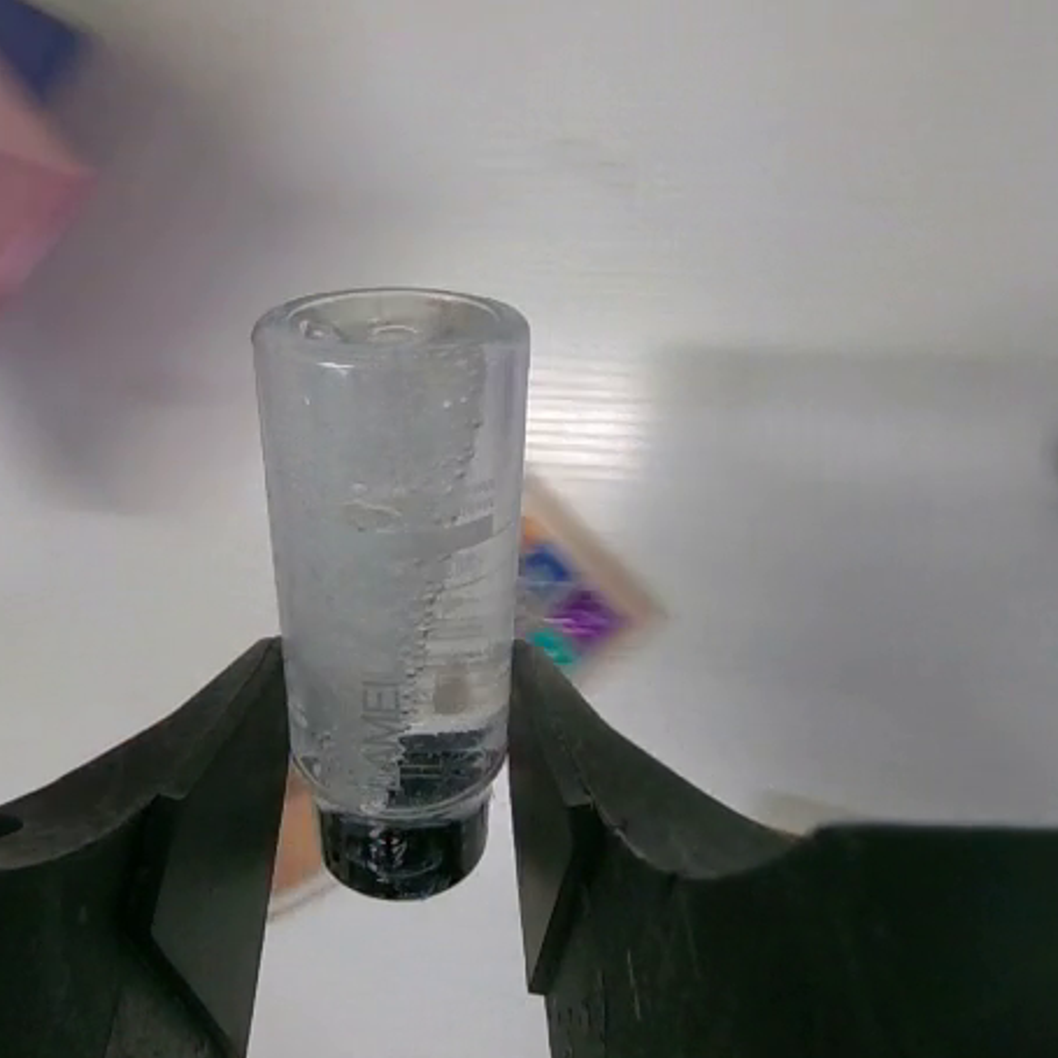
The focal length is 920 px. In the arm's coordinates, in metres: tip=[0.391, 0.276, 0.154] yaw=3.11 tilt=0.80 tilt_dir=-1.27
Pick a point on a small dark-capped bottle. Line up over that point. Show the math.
Small dark-capped bottle: at (394, 510)
Spot straight below the gripper: (398, 663)
Offset right in the image ≈ 0.014 m
Offset up in the image ≈ 0.028 m
Image right, in the arm's axes = (cos(yaw), sin(yaw)) = (cos(3.11), sin(3.11)) = (-1.000, 0.032)
Image up, in the arm's axes = (-sin(yaw), cos(yaw)) = (-0.032, -1.000)
Move = offset right × image right + offset up × image up = 0.014 × (-1.000, 0.032) + 0.028 × (-0.032, -1.000) = (-0.015, -0.028) m
Goal = tip + move = (0.391, 0.276) + (-0.015, -0.028) = (0.376, 0.248) m
Length of the move = √((-0.015)² + (-0.028)²) = 0.032 m
Lined up to begin with (within 0.02 m)? 0.032 ≥ 0.02, so no
